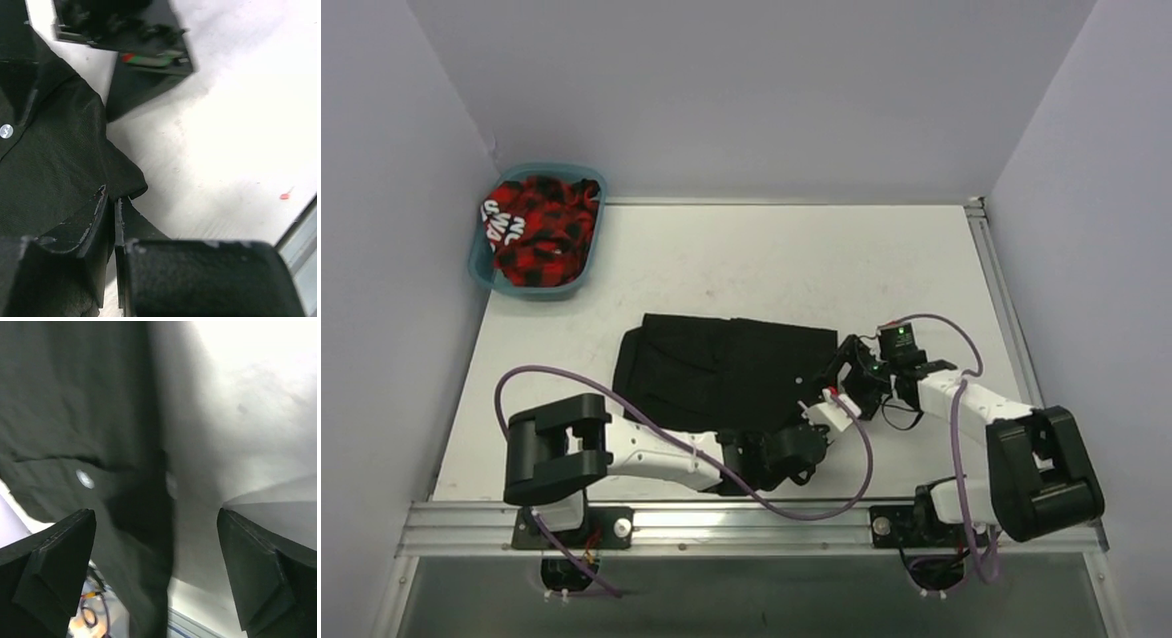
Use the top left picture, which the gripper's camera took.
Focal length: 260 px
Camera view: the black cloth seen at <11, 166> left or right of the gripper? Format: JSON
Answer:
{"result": "left"}
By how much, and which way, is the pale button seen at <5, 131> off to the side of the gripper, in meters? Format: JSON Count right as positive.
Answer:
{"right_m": -0.096}
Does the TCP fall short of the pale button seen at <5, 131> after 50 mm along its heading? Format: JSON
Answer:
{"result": true}
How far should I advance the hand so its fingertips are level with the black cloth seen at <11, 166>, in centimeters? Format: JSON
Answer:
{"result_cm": 5.0}
